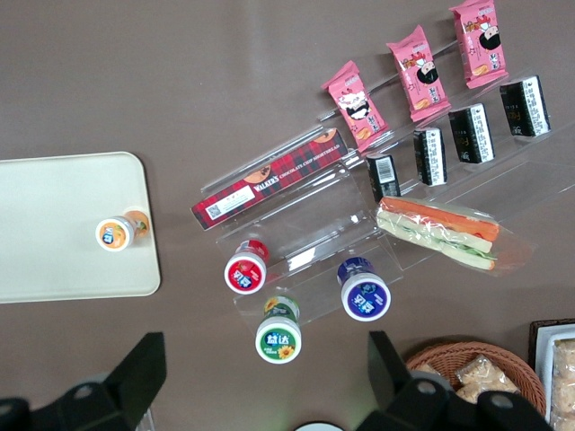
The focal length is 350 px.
What depth would a depth sensor at the camera report for the spot at (415, 373)? Reply in plain English. 11.0 cm.
Looking at this photo, what's the depth of the spot at (288, 109)? Reply in plain English. About 57.8 cm from the camera.
Find the distance between the spot at (322, 250) and the camera. Reply in plain English. Estimated at 61.8 cm.
Give me the range from the camera to the spot at (491, 191). Reply in plain English. Close to 59.6 cm.
Checking: how far is the spot at (2, 285) from my camera right now? Reply in plain English. Somewhere near 65.5 cm.
depth from camera for the spot at (133, 416)
Reply in plain English. About 11.2 cm from the camera.
